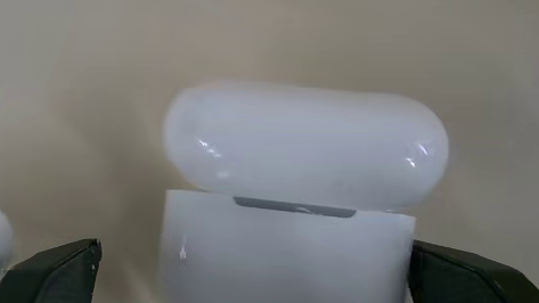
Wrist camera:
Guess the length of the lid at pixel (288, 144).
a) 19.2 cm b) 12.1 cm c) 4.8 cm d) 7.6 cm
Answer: c)
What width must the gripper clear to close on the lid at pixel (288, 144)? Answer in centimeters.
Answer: 1.9 cm
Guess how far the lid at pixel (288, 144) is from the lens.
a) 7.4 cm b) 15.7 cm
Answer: a)
